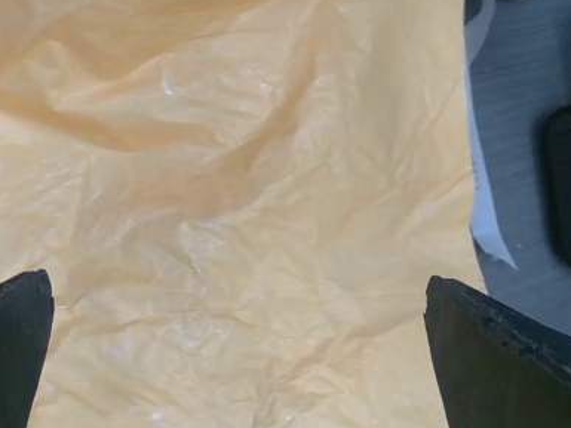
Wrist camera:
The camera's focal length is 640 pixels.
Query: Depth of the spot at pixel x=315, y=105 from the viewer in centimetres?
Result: 40.3 cm or so.
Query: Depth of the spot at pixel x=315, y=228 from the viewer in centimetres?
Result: 42.1 cm or so.
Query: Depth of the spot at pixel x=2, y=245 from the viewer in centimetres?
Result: 36.7 cm or so.
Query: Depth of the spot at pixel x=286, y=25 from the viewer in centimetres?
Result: 40.1 cm or so.
